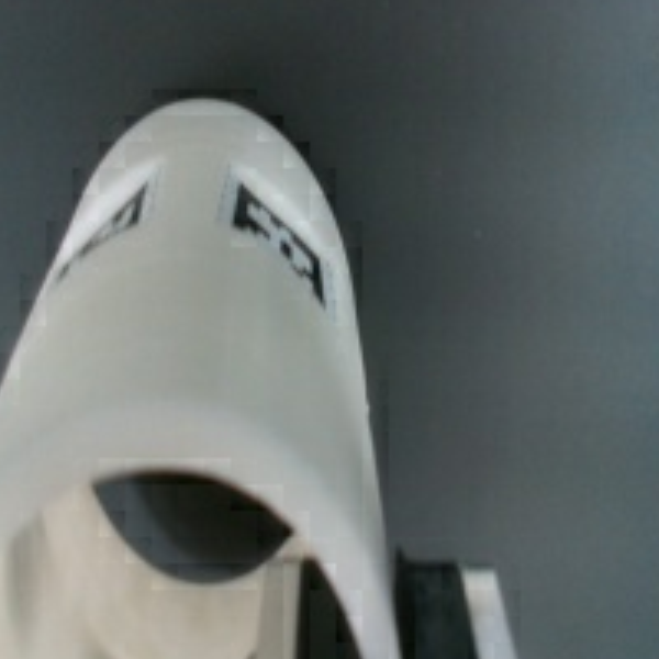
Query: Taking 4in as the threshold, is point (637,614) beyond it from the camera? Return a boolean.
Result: true
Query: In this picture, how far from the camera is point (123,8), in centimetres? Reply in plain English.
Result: Relative to the camera, point (123,8) sits at a depth of 14.9cm.
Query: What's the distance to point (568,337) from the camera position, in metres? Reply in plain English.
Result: Point (568,337) lies at roughly 0.164m from the camera.
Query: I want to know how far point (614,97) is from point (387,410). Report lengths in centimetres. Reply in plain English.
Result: In the real scene, point (614,97) and point (387,410) are separated by 8.7cm, point to point.
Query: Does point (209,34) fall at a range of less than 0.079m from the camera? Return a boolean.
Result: false
